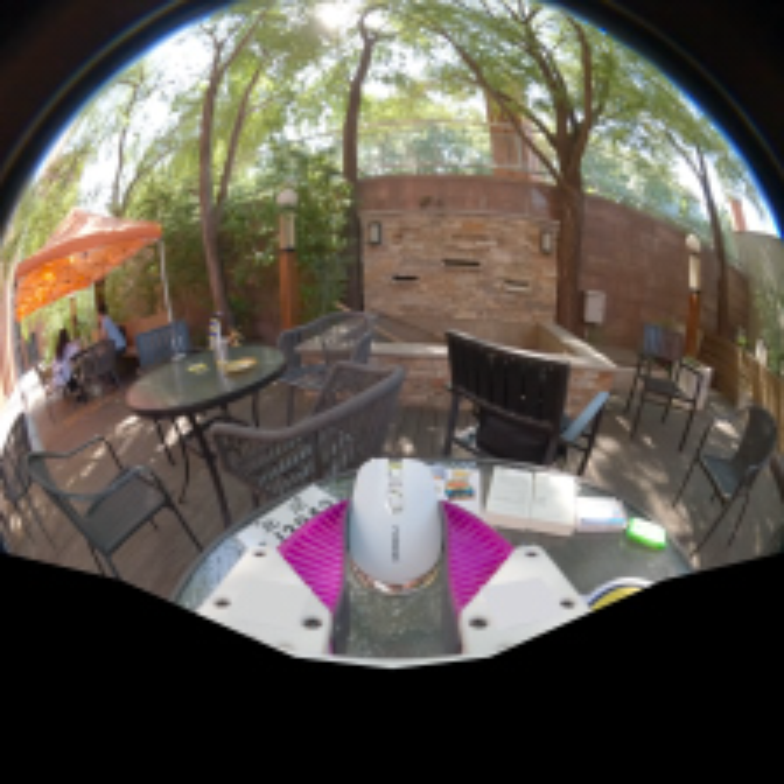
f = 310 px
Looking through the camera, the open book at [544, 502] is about 418mm away.
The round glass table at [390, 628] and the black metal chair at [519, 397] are 805mm apart.
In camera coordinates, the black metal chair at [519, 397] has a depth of 917mm.
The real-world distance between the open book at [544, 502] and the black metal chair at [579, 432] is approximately 576mm.
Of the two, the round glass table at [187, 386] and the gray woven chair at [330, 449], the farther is the round glass table.
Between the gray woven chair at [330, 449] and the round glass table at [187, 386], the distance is 668mm.
